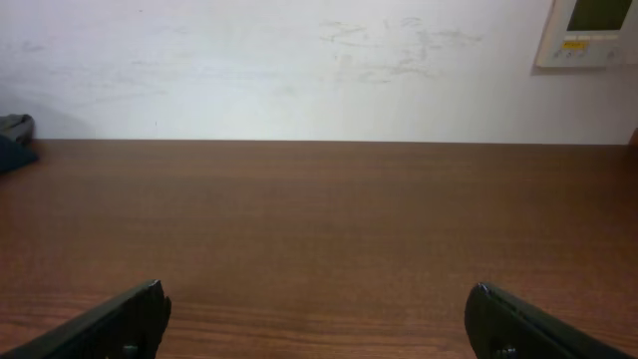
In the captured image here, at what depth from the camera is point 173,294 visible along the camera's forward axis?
30.8cm

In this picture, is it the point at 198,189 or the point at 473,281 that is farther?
the point at 198,189

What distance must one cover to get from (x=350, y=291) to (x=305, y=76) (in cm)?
39.2

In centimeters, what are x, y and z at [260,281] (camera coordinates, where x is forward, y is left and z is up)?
(32.2, 5.5, -10.3)

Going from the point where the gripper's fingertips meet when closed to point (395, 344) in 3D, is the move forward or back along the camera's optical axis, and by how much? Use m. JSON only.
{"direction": "forward", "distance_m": 0.168}

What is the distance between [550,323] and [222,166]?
0.515 m

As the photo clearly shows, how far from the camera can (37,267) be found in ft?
1.113

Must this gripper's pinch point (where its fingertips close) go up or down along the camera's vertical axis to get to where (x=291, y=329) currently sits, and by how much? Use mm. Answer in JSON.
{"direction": "down", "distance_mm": 94}

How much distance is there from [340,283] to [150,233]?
9.33 inches

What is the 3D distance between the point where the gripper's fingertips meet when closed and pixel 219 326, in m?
0.222

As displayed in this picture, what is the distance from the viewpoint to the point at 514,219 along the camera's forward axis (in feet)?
1.323

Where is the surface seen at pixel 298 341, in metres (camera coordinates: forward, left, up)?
(0.266, 0.014, -0.135)

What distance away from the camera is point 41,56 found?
1.890 ft

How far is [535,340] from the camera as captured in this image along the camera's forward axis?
0.067 metres

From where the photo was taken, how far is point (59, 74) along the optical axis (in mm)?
590

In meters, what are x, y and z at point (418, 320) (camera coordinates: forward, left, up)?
(0.282, -0.089, -0.124)

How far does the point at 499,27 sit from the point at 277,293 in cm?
52.6

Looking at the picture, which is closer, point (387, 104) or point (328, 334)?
point (328, 334)

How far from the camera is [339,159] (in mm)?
555

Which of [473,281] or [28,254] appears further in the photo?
[28,254]

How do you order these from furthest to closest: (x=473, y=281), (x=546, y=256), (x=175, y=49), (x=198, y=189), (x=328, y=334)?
(x=175, y=49), (x=198, y=189), (x=546, y=256), (x=473, y=281), (x=328, y=334)

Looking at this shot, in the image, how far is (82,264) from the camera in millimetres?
343

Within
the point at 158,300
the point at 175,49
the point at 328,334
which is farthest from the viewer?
the point at 175,49

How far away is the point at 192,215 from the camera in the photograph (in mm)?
418

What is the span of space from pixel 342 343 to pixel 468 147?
1.515ft

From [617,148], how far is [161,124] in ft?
2.793

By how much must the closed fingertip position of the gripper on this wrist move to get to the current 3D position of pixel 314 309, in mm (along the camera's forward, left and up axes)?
(198, 1, -84)
